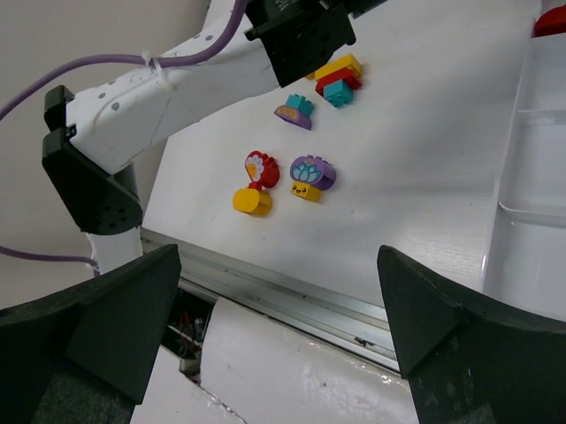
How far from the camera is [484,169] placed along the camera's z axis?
37.8 centimetres

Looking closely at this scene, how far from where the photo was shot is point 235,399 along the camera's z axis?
515 mm

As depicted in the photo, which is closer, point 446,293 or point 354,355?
point 446,293

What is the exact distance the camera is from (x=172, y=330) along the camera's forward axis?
640mm

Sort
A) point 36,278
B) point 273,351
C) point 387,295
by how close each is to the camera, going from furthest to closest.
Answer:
point 36,278 > point 273,351 > point 387,295

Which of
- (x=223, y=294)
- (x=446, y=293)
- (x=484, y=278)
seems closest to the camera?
(x=446, y=293)

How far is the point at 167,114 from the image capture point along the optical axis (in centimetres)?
29.8

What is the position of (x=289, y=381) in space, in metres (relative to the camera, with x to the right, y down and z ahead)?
(-0.002, 0.229, 0.461)

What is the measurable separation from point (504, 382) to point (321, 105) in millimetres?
528

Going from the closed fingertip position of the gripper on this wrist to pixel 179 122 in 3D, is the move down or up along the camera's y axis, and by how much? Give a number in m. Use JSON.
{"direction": "up", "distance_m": 0.097}

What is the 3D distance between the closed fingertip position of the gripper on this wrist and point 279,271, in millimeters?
383

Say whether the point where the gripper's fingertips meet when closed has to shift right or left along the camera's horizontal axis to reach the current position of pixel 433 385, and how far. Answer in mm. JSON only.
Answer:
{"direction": "right", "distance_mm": 44}

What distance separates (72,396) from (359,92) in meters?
0.51

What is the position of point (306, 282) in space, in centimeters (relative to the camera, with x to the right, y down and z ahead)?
(2.2, 10.4, 49.5)

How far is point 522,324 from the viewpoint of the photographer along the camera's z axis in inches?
2.63

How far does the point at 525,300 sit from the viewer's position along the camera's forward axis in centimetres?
32.5

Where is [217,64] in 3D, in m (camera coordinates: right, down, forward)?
(-0.059, -0.117, 0.278)

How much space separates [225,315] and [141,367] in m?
0.47

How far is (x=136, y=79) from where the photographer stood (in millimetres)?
290

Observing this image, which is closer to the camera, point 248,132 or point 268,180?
point 268,180

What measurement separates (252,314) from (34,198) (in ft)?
1.77

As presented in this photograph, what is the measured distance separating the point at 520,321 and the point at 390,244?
14.35 inches

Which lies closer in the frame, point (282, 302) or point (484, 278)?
point (484, 278)

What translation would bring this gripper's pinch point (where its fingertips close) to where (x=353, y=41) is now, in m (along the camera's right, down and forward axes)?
(0.059, -0.162, 0.143)

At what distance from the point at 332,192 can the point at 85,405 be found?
1.428ft

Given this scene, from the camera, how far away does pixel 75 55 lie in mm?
737

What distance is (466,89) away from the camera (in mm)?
412
